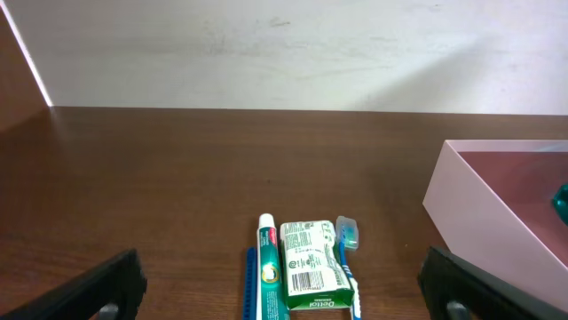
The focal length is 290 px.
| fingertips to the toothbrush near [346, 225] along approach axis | 0.19 metres. |
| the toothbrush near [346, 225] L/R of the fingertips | Right. |
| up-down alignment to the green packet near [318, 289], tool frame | Down by 0.12 metres. |
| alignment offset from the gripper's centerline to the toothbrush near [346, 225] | Right by 0.07 metres, down by 0.13 metres. |
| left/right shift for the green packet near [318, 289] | Right by 0.03 metres. |
